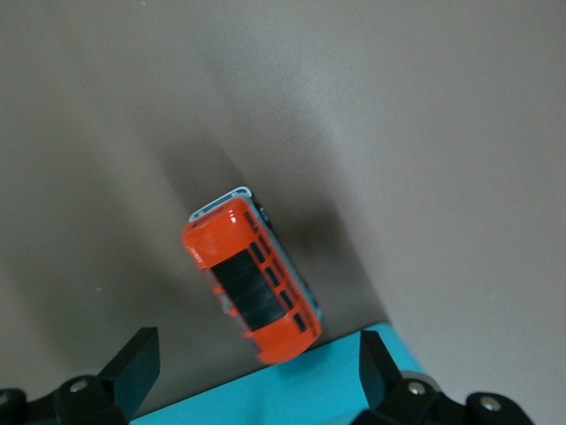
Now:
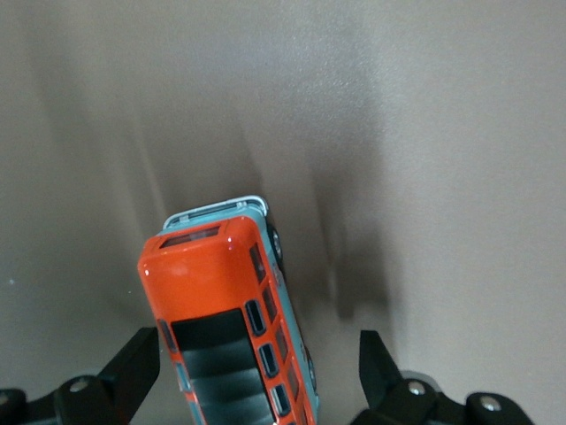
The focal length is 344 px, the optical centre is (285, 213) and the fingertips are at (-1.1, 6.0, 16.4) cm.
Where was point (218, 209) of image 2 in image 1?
[221, 200]
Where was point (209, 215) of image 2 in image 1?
[216, 205]
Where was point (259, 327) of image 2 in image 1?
[260, 257]
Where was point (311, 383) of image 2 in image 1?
[311, 299]
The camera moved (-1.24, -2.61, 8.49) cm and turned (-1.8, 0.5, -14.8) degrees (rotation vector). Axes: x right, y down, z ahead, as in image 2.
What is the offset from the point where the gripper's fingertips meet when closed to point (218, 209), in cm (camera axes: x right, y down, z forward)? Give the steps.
Match in image 1: (221, 200)
Lens distortion: small
Corrected for the turn = (221, 200) rotated by (1.8, -0.5, 14.8) degrees = (225, 173)
Shift in y = 173 − 209 = -36 px
Pixels from centre = 173 − 213 = -40 px
Depth = (focal length × move down − pixels from centre × move ahead) / shift = (344 × (-2.61) − (-40) × 8.49) / (-36) = (-897.84 − (-339.6)) / (-36) = -558.24 / (-36) = 15.5 cm
Right of the camera = (x − centre x) × depth / focal length = (218 − 285) × 15.5 / 344 = -3.0 cm
Down from the camera = (y − centre y) × depth / focal length = (209 − 213) × 15.5 / 344 = -0.2 cm
Offset = (right, down, depth) − fingertips = (-3.0, -0.2, 15.5) − (-1.1, 6.0, 16.4) = (-1.9, -6.2, -0.9) cm
Between the fingers? no
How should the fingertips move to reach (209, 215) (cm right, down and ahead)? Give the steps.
Match in image 1: (216, 205)
Lens distortion: small
Corrected for the turn = (216, 205) rotated by (1.8, -0.5, 14.8) degrees = (219, 176)
Shift in y = 176 − 215 = -39 px
Pixels from centre = 176 − 213 = -37 px
Depth = (focal length × move down − pixels from centre × move ahead) / shift = (344 × (-2.61) − (-37) × 8.49) / (-39) = (-897.84 − (-314.13)) / (-39) = -583.71 / (-39) = 15.0 cm
Right of the camera = (x − centre x) × depth / focal length = (209 − 285) × 15.0 / 344 = -3.3 cm
Down from the camera = (y − centre y) × depth / focal length = (215 − 213) × 15.0 / 344 = 0.1 cm
Offset = (right, down, depth) − fingertips = (-3.3, 0.1, 15.0) − (-1.1, 6.0, 16.4) = (-2.2, -5.9, -1.4) cm
Between the fingers? no
